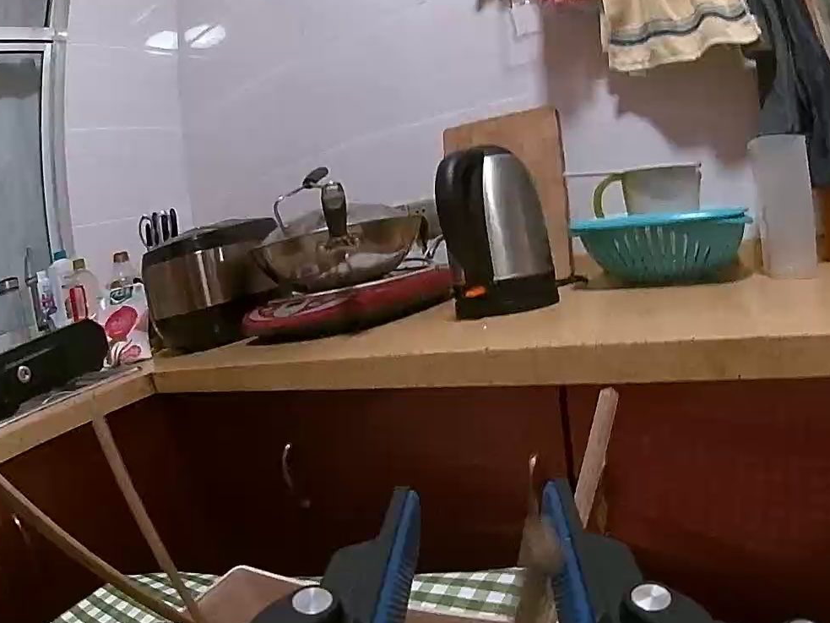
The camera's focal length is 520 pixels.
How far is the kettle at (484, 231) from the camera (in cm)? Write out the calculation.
Real size ≈ 13.9 cm
Edges: (445, 239), (544, 220)
Apparent size = sqrt((544 - 445)^2 + (239 - 220)^2) = 101 px
Distance = focal length * real size / apparent size = 520 * 13.9 / 101 = 71.6 cm
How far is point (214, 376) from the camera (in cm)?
71.2
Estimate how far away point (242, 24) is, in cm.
118.1
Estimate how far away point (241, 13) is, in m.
1.174
